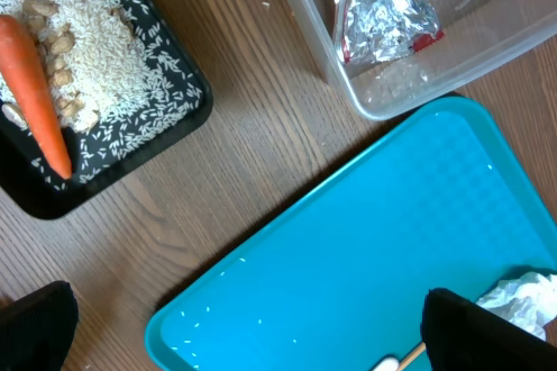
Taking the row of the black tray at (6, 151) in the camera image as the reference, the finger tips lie below it.
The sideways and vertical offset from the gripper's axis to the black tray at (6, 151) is 21.1 centimeters to the left and 4.8 centimeters down.
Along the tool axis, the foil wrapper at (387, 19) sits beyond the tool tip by 23.6 centimeters.
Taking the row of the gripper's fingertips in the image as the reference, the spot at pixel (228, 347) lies below it.
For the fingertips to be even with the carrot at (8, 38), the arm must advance 20.4 centimeters.
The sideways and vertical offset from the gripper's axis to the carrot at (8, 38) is 17.4 centimeters to the left and 4.5 centimeters up.
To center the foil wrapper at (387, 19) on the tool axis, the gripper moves 10.7 centimeters to the right and 5.5 centimeters up.
